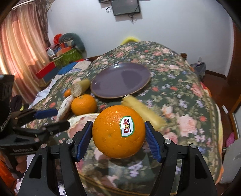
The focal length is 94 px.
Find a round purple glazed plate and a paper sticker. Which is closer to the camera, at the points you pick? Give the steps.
Round purple glazed plate: pixel (120, 79), depth: about 30.8 cm
Paper sticker: pixel (127, 126), depth: about 9.3 cm
Compare the depths: 9.3 < 30.8
Closer: paper sticker
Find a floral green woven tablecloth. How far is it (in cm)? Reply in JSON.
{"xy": [188, 105], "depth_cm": 19.0}
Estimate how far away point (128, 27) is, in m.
1.110
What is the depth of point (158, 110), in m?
0.188
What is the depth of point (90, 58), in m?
1.025
